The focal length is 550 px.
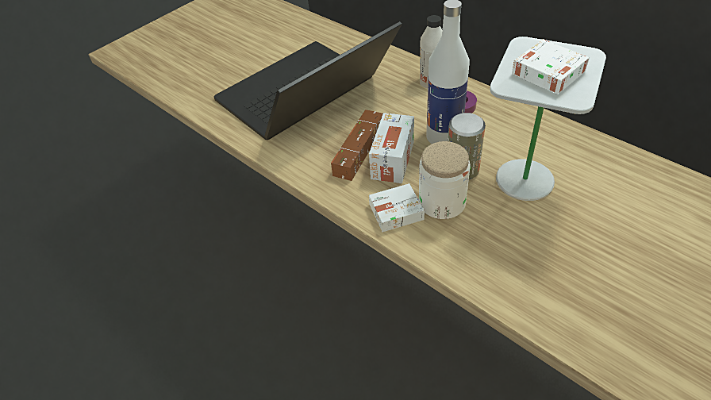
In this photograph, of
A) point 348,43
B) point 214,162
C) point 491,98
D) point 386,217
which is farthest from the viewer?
point 214,162

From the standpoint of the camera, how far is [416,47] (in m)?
1.80

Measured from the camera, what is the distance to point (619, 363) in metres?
0.81

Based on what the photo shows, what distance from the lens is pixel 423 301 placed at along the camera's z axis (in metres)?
1.67

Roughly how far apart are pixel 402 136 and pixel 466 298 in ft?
1.14

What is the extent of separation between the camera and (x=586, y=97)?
2.735 feet

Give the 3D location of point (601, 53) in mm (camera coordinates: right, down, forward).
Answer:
(404, -241, 907)

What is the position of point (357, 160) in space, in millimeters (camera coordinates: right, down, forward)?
(4, -79, 1105)

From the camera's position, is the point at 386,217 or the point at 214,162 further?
the point at 214,162

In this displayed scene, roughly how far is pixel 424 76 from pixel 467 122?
11.77 inches

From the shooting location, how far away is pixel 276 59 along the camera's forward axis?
142.1 centimetres

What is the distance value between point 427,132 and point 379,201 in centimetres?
22.7

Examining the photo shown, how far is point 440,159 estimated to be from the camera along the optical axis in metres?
0.95

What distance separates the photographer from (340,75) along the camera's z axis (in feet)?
3.83

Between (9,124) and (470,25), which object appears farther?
(9,124)

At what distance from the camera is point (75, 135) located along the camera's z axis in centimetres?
233.6

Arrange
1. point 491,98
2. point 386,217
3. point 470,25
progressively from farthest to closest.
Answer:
point 470,25
point 491,98
point 386,217

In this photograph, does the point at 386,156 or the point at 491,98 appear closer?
the point at 386,156

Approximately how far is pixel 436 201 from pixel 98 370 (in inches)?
46.60

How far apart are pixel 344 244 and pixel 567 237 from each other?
0.96 metres

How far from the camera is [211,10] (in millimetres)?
1617

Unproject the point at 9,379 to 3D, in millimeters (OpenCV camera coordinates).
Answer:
(-1001, 519, 1593)

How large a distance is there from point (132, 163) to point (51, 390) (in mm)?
931
